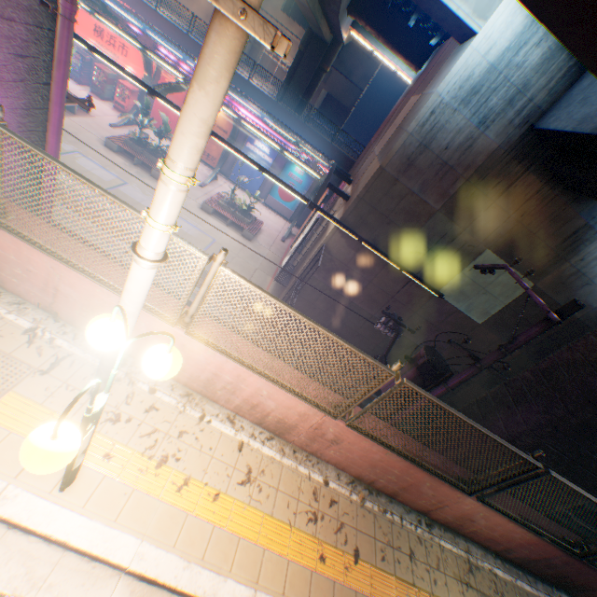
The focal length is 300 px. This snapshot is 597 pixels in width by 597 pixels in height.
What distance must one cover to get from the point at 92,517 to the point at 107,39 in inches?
1197

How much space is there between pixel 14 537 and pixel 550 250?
58.0 feet

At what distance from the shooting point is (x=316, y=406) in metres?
4.10

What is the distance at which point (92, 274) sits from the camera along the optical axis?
3.54 m

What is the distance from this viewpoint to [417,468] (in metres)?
4.53

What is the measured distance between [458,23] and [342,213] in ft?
24.4

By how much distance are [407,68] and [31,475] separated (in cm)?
3065

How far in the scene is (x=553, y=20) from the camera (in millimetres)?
6867

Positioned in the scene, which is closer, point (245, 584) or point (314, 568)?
point (245, 584)

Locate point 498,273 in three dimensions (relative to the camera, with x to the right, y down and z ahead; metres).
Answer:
(9.41, -1.16, 14.03)

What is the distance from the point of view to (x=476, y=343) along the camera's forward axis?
16266 millimetres

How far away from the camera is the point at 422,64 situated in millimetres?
19078

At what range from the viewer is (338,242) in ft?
47.7

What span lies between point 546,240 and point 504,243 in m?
1.60

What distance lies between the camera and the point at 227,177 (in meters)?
25.7

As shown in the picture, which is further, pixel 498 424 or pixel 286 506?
pixel 498 424

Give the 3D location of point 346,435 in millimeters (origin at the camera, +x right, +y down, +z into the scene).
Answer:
(706, 2008, 4387)

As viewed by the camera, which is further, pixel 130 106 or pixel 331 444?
pixel 130 106

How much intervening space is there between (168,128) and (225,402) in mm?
20349

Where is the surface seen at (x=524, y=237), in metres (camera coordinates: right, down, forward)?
(9.85, -2.66, 12.99)

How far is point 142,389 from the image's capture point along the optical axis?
410 centimetres

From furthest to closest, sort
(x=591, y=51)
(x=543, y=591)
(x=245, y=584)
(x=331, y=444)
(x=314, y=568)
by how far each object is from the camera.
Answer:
(x=591, y=51) → (x=543, y=591) → (x=331, y=444) → (x=314, y=568) → (x=245, y=584)

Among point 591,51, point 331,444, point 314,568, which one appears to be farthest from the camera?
point 591,51
